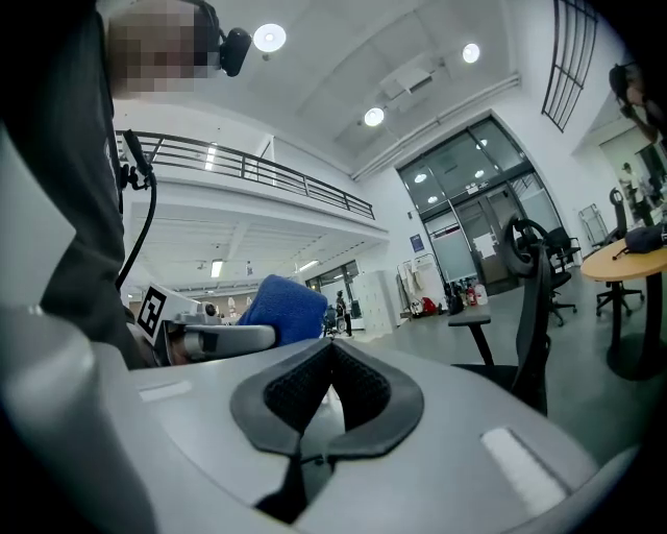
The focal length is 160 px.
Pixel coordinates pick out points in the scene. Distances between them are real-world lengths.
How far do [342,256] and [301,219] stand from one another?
3522 mm

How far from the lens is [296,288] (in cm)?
17.5

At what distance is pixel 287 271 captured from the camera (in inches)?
202.21

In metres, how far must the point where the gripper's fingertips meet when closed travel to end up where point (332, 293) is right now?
6.604

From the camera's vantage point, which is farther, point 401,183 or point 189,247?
point 401,183

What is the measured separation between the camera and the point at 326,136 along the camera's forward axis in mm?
3818

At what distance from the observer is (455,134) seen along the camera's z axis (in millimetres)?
3081

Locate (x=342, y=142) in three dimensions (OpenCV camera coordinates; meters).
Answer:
(0.272, -3.661, 4.201)

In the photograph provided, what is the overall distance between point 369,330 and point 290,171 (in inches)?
181.65

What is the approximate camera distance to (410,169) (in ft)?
13.964

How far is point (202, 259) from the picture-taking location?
3.058 meters

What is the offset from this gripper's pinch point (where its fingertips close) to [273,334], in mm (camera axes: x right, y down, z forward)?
(-55, 23, 42)

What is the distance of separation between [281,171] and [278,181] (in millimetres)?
361

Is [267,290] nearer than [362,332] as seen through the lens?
Yes

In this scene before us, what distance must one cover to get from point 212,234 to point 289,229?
1443mm

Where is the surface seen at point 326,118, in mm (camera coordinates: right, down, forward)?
(-178, -3703, 3270)

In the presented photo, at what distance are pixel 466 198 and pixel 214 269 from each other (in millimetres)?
6236

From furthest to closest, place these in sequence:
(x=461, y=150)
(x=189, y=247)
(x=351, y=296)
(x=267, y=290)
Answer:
(x=351, y=296) > (x=461, y=150) > (x=189, y=247) > (x=267, y=290)

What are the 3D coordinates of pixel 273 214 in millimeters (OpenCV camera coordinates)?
(-819, -634, 2029)

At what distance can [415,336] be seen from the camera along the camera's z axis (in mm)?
2740

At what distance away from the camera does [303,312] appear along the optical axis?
0.533 ft

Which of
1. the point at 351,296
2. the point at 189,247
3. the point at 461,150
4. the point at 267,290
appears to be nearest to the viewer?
the point at 267,290

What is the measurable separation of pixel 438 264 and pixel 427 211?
4.968 ft

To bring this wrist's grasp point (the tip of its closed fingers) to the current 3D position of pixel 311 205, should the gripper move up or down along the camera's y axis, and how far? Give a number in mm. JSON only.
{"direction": "up", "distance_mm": 940}

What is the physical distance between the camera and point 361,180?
5.206 metres

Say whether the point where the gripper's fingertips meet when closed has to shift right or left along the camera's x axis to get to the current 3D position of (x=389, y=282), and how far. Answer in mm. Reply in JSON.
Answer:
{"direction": "right", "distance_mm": 1654}

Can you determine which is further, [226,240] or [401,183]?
[401,183]
